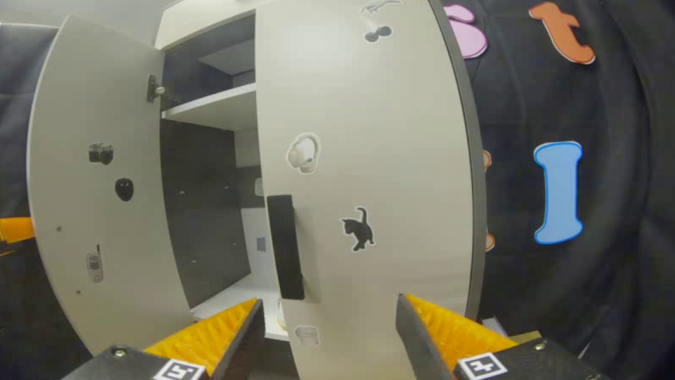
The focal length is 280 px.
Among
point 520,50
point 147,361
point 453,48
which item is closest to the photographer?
point 147,361

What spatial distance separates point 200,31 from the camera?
0.388m

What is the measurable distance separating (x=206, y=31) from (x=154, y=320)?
1.965 feet

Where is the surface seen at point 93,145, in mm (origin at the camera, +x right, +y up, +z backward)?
(-361, 75, -285)

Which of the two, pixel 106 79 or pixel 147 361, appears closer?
pixel 147 361

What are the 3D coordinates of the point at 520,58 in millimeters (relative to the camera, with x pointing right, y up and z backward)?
(543, 436, -592)

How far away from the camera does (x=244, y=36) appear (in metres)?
0.444

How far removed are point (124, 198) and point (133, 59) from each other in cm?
28.6

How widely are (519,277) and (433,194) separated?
0.639 metres

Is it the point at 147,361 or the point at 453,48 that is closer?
the point at 147,361

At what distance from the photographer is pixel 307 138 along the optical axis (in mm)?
309

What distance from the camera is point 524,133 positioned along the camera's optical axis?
0.618 meters

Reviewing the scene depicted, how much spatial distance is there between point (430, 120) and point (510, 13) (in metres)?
0.772

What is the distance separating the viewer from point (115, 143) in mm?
329

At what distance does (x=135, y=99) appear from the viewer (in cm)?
36.5

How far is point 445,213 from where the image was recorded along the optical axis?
29.1cm

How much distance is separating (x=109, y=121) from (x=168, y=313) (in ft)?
1.281

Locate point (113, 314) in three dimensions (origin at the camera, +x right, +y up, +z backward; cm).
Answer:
(-33.5, -21.4, -27.2)

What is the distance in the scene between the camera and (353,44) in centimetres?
29.7

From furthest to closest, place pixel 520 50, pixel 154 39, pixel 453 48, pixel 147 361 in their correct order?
1. pixel 520 50
2. pixel 154 39
3. pixel 453 48
4. pixel 147 361

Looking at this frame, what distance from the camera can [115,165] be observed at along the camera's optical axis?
0.329 meters

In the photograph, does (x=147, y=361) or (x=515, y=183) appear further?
(x=515, y=183)

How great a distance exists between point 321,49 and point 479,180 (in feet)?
0.858
